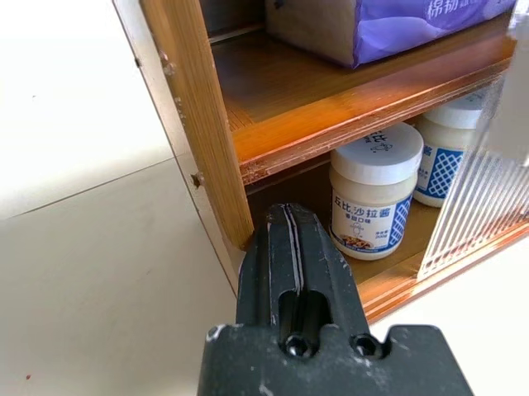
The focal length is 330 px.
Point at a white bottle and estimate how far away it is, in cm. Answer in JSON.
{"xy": [374, 169], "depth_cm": 17.2}
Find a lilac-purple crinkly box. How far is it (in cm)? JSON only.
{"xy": [353, 33], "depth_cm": 13.6}
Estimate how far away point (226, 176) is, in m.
0.086
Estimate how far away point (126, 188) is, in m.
0.375
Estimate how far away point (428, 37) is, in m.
0.148
